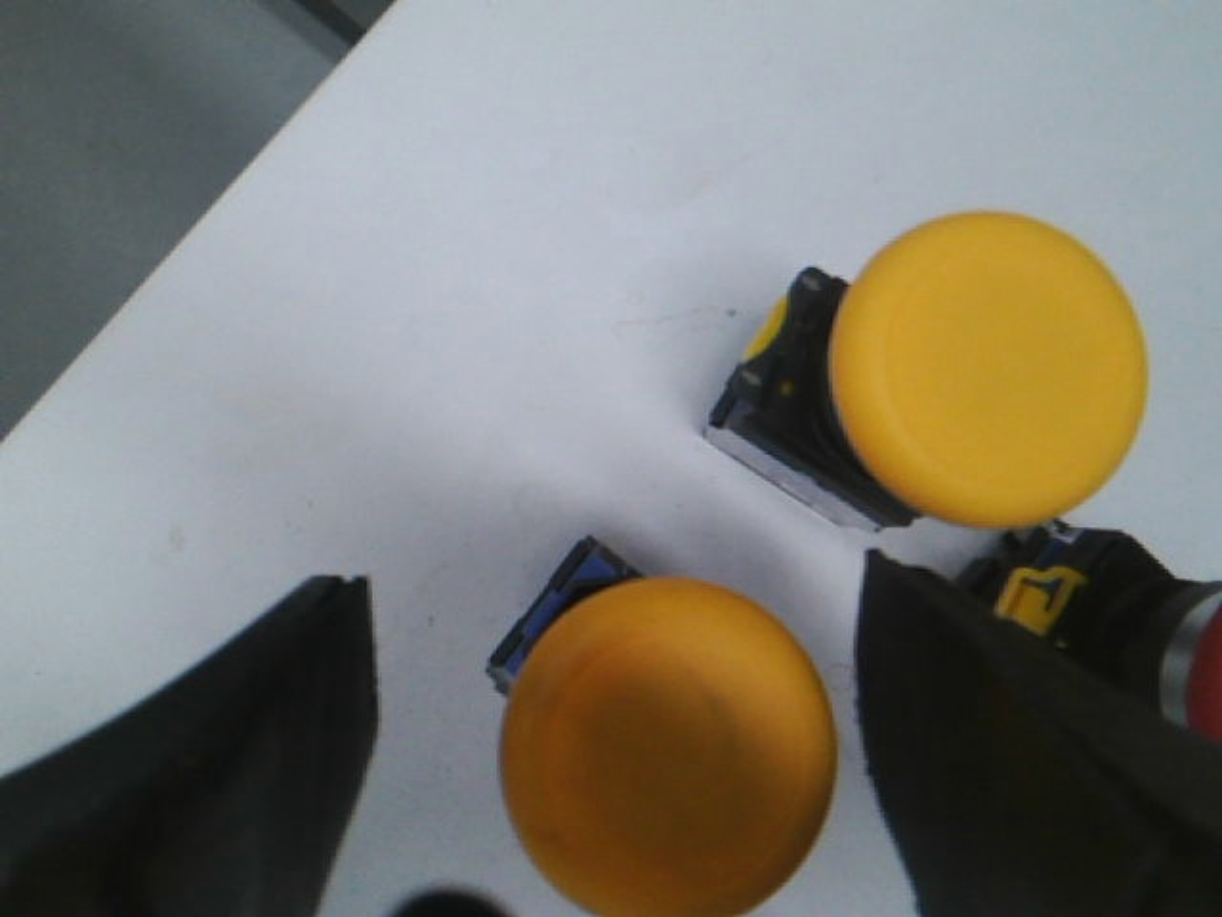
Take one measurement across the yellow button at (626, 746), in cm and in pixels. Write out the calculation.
True span ≈ 3.9 cm
Opposite edges: (501, 746), (837, 746)
Span in the image = 837 − 501 = 336 px
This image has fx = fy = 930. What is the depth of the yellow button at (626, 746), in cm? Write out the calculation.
Depth = focal length × true span / span in the image = 930 × 3.9 / 336 = 10.8 cm
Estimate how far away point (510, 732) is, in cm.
10.7
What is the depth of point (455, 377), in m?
0.184
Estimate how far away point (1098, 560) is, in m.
0.153
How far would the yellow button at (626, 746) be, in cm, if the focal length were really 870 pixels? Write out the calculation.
Depth = focal length × true span / span in the image = 870 × 3.9 / 336 = 10.1 cm
